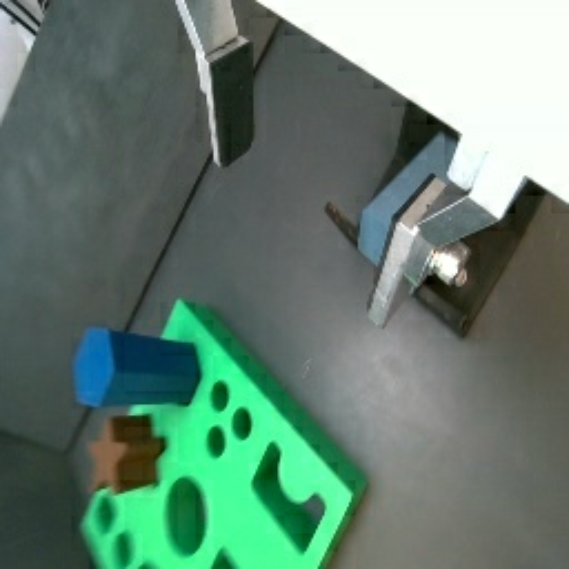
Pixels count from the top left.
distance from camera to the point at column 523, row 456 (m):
0.257
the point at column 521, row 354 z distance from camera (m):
0.267
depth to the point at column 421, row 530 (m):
0.282
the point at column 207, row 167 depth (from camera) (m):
0.453
